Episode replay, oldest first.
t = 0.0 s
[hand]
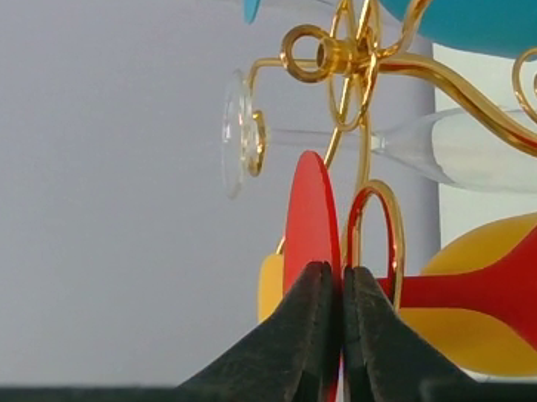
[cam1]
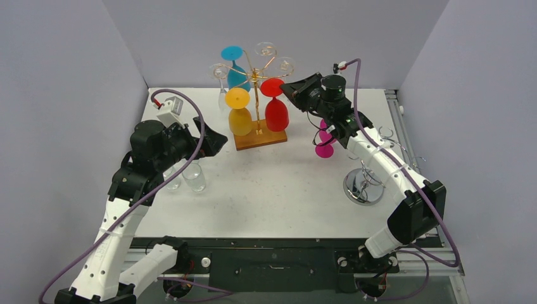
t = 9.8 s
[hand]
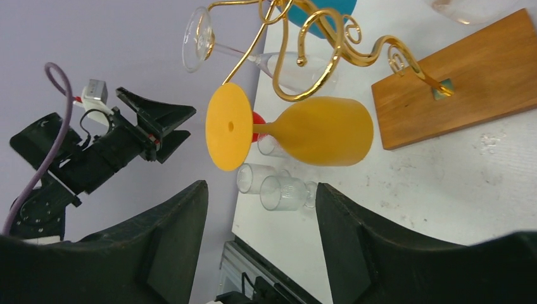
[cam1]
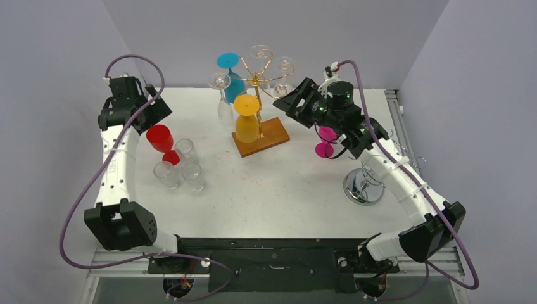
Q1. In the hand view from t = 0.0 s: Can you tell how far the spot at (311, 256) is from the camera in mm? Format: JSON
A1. {"result_mm": 162}

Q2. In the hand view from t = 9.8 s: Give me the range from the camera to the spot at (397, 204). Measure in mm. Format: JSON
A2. {"result_mm": 442}

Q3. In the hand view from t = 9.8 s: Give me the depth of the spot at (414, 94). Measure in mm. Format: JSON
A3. {"result_mm": 423}

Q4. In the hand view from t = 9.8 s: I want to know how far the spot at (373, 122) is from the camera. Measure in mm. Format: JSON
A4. {"result_mm": 495}

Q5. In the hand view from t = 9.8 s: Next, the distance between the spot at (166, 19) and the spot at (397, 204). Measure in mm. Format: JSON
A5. {"result_mm": 651}

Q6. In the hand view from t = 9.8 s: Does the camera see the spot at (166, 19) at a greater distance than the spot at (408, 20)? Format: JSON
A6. {"result": true}

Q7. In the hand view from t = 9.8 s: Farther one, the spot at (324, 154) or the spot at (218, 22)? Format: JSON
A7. {"result": "spot at (218, 22)"}

